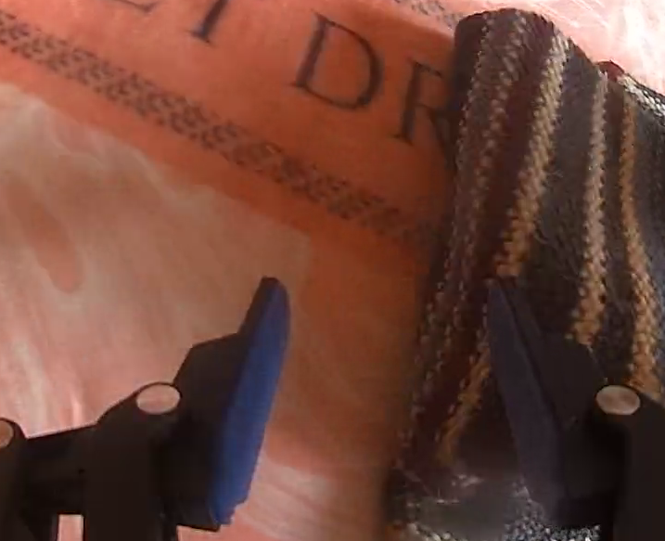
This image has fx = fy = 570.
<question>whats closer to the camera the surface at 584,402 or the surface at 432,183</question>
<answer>the surface at 584,402</answer>
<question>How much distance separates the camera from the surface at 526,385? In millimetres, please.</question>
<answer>91 millimetres</answer>
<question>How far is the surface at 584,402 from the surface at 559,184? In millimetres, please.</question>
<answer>122 millimetres</answer>
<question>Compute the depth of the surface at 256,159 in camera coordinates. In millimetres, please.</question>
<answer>197 millimetres</answer>
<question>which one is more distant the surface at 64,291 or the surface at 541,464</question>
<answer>the surface at 64,291</answer>
